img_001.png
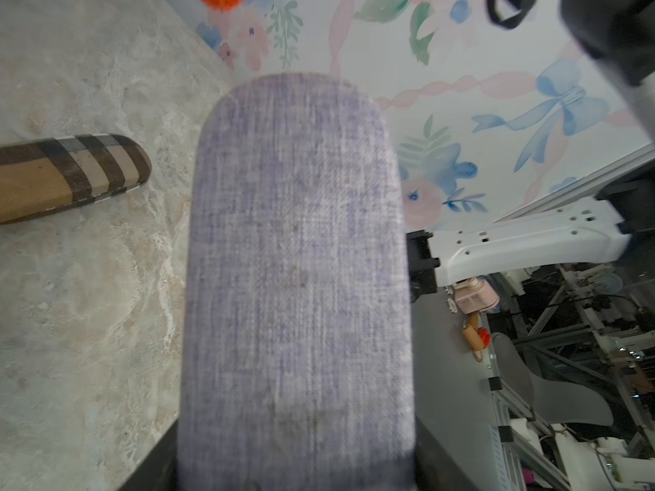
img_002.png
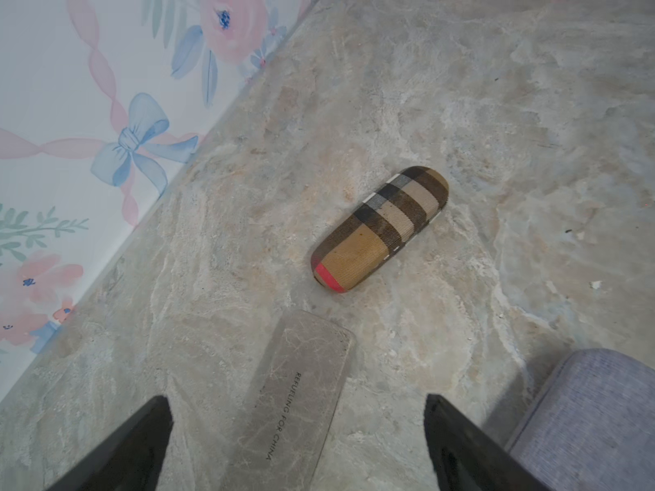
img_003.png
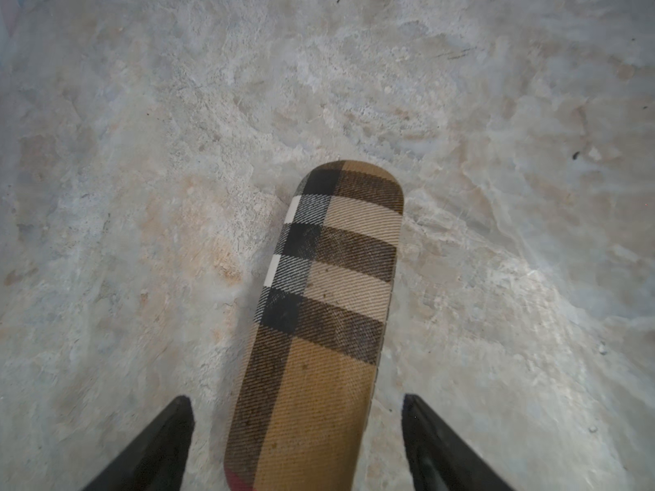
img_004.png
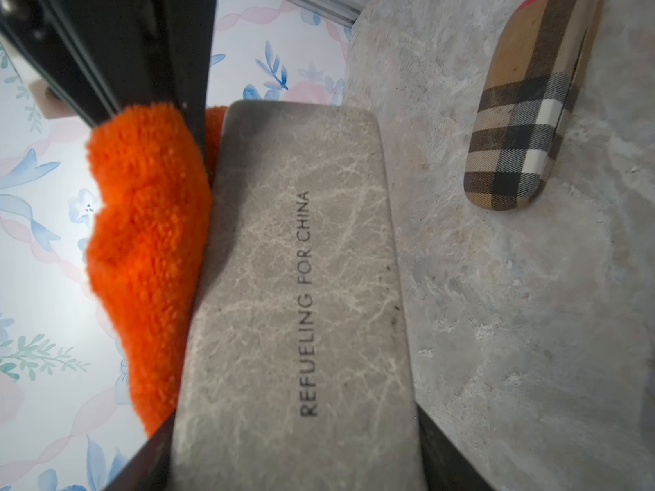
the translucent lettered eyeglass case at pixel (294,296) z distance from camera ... 0.081 m.
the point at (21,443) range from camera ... 0.433 m.
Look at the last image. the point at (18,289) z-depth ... 0.440 m.
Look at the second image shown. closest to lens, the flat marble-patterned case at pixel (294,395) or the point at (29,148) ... The flat marble-patterned case at pixel (294,395).
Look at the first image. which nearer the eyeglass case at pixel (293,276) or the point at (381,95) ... The eyeglass case at pixel (293,276).
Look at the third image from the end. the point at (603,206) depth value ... 0.278 m.
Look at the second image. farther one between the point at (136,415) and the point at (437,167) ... The point at (437,167).
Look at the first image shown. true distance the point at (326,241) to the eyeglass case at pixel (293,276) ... 0.011 m.
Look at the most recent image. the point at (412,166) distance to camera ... 0.400 m.
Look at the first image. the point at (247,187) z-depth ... 0.066 m.
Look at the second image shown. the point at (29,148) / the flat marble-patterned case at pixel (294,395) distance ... 0.423 m.
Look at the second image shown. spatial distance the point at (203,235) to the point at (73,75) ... 0.245 m.
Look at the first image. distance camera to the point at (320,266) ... 0.066 m.
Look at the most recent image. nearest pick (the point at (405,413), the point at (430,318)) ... The point at (405,413).
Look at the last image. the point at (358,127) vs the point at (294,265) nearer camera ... The point at (294,265).
